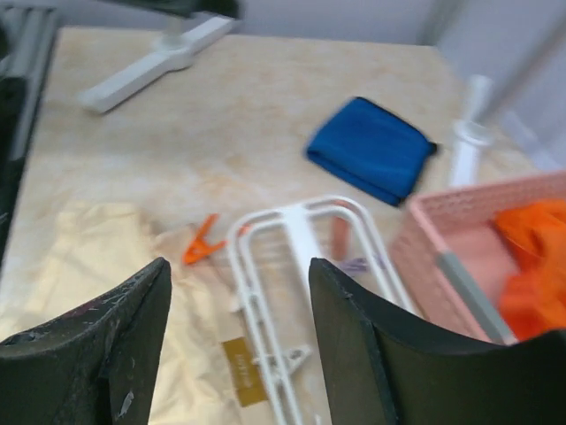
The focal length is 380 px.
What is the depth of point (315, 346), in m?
0.351
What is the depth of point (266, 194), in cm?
45.7
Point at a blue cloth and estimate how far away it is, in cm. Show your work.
Position in the image: (369, 148)
Edge pixels: (327, 122), (418, 178)
Apparent size = √((418 − 327)² + (178 − 122)²) = 107 px
Physical size ≈ 14.4 cm
Depth = focal length × physical size ÷ apparent size = 380 × 14.4 ÷ 107 = 51.1 cm
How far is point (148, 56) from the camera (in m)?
0.555
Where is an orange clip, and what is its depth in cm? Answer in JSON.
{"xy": [199, 250], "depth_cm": 38.4}
